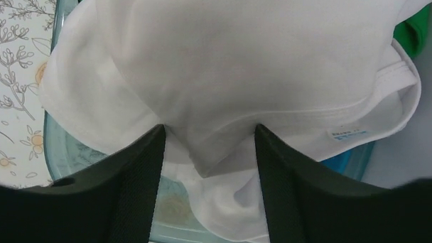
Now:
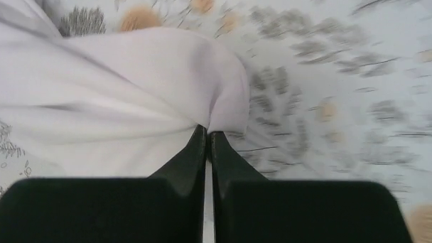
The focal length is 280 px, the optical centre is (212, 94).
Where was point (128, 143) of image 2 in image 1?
out of view
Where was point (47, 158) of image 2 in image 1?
out of view
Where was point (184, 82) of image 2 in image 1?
out of view
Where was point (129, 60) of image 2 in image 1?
out of view
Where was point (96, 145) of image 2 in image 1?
out of view
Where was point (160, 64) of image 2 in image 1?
out of view
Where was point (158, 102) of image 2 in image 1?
out of view
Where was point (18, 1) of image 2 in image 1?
out of view
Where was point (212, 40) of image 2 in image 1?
out of view
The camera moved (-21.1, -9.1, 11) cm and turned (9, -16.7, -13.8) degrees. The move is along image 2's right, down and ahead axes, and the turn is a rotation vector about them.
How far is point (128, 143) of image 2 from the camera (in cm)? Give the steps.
Match in image 1: out of view, so can't triangulate
Depth by eye ~ 22.2 cm
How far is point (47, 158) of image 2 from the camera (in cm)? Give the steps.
Match in image 1: out of view, so can't triangulate
Depth by eye ~ 24.6 cm
